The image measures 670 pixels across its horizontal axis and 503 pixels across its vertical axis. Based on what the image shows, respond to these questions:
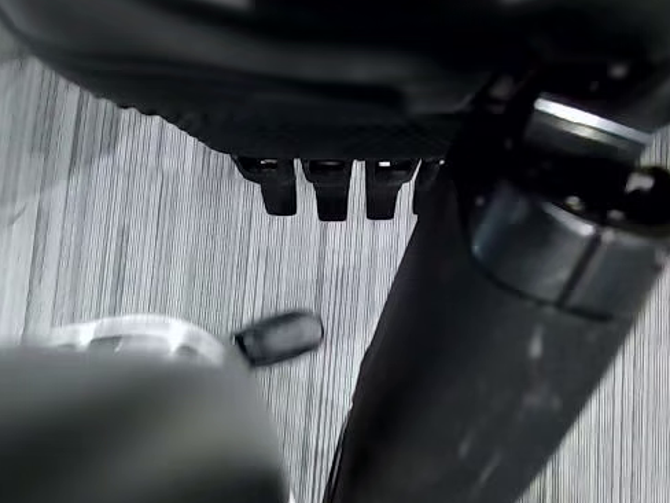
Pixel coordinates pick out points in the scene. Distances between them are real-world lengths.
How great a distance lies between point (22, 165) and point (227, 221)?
0.33 metres

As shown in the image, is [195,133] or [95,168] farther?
[95,168]

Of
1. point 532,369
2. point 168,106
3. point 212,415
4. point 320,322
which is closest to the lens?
point 532,369

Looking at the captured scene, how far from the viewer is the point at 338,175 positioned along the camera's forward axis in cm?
13.1

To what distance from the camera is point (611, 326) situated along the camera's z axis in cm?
4.9

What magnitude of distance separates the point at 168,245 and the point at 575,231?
2.197 ft

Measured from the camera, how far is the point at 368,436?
2.87 inches

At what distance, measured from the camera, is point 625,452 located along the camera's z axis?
0.58m

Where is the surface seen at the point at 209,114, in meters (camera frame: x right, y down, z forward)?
(-0.021, -0.023, 0.074)

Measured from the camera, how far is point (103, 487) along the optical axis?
0.256 ft

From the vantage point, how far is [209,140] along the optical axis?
86 mm

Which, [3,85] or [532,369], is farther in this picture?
[3,85]

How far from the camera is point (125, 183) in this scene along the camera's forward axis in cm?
67.3

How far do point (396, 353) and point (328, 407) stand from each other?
1.900ft

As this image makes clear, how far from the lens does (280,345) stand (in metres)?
0.60

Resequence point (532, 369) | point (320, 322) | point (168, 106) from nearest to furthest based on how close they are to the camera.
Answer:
point (532, 369), point (168, 106), point (320, 322)

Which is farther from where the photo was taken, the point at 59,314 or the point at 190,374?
the point at 59,314

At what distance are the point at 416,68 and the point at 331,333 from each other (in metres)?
0.58

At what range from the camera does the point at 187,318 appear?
0.64m

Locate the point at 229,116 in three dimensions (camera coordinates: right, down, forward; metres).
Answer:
(-0.017, -0.022, 0.073)

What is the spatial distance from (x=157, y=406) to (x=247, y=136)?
0.07 metres

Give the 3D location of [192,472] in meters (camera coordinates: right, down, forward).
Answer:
(-0.034, 0.053, 0.099)

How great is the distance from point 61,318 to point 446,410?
728 millimetres
